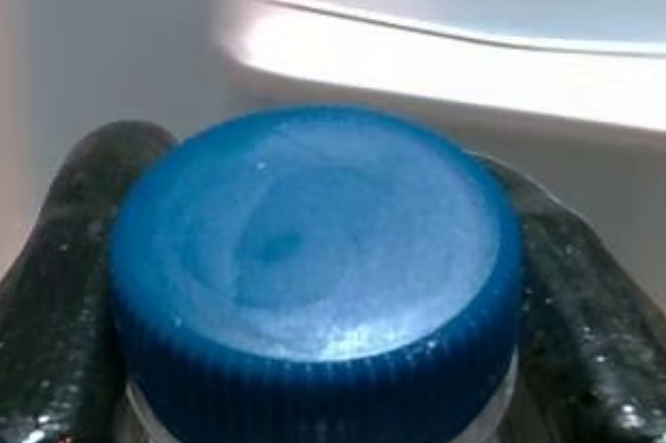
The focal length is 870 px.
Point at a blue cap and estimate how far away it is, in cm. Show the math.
Position in the image: (318, 260)
Edge pixels: (114, 296), (519, 296)
Apparent size = 519 − 114 = 405 px
True size ≈ 2.9 cm
Distance = focal length × true size / apparent size = 870 × 2.9 / 405 = 6.2 cm
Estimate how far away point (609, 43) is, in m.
0.291
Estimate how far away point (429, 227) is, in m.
0.064
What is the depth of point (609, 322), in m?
0.063
